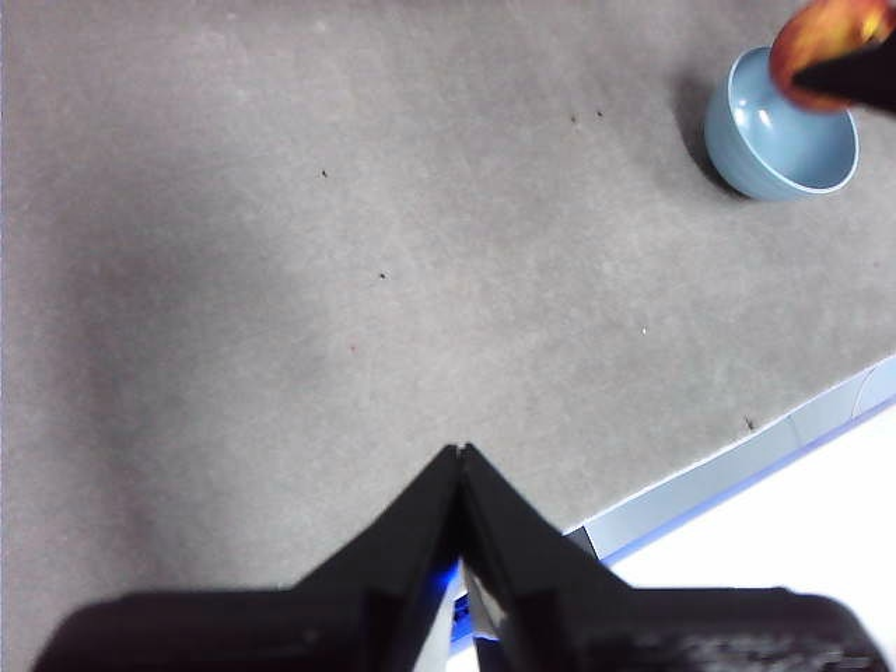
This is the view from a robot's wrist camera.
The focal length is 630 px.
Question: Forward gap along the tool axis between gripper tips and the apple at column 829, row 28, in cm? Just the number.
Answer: 28.4

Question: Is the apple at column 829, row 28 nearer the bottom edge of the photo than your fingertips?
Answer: no

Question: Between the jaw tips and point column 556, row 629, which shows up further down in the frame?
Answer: point column 556, row 629

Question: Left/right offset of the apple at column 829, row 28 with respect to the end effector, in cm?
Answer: 20.4 right

